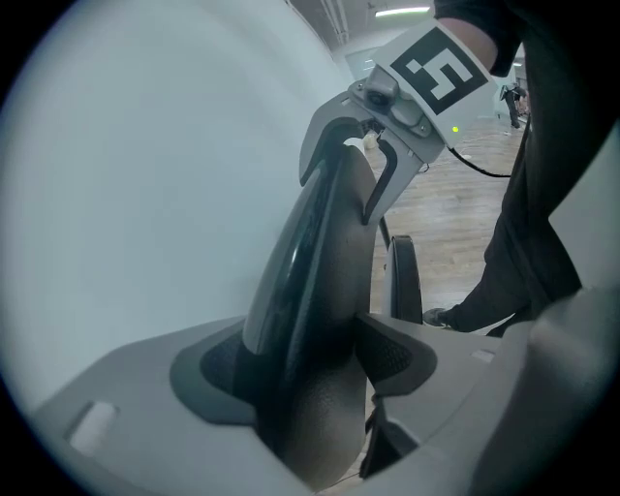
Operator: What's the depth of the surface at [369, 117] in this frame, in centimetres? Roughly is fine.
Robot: Looks like 10 centimetres.
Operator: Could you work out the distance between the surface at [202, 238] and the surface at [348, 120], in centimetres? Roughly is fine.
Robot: Roughly 19 centimetres.
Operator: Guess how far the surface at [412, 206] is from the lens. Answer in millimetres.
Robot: Roughly 1140 millimetres from the viewpoint.
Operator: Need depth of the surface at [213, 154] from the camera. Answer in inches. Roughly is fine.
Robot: Roughly 6 inches from the viewpoint.
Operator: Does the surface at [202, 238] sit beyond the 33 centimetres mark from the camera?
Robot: No.
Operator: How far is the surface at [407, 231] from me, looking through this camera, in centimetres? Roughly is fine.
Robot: Depth: 102 centimetres.
